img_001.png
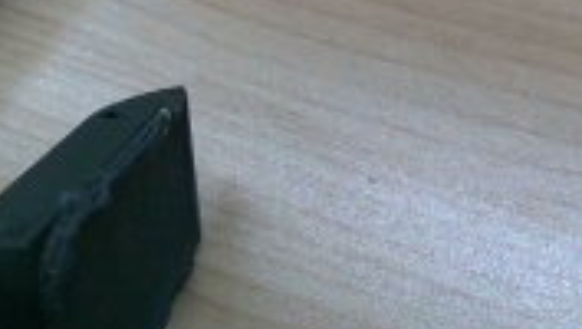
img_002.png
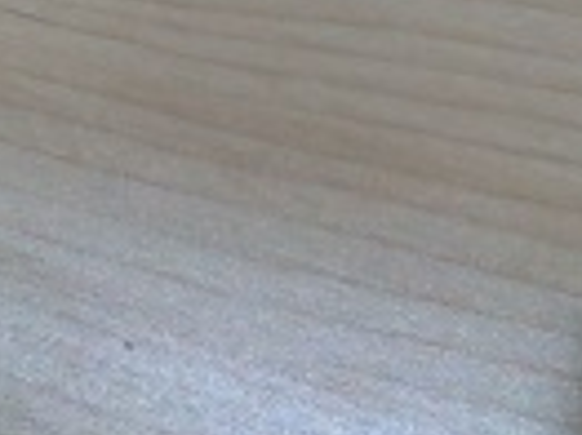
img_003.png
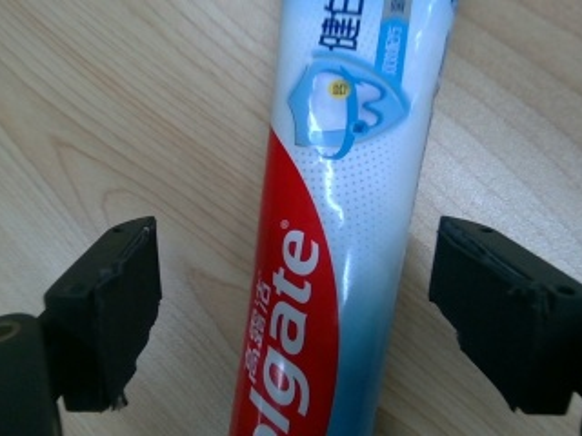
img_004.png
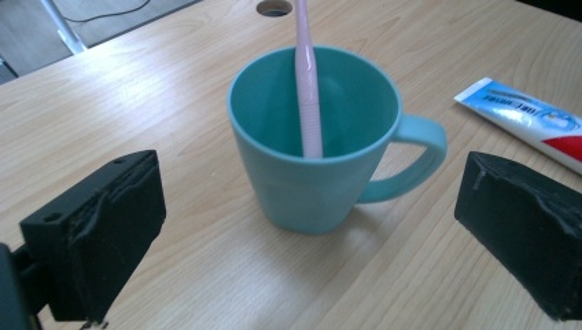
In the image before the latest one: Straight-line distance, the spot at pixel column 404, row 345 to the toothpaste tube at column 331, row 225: 53 millimeters.
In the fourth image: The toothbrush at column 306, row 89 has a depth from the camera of 168 millimeters.
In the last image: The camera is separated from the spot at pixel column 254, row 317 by 181 millimeters.
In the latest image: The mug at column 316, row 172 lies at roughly 130 millimeters from the camera.
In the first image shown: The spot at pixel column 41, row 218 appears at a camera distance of 67 millimeters.
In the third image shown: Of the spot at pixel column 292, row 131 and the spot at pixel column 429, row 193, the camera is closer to the spot at pixel column 292, row 131.
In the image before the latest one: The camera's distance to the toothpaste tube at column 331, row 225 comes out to 101 millimeters.
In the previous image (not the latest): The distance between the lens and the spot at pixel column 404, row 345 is 127 millimeters.
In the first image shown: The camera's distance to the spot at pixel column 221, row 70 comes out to 119 millimeters.
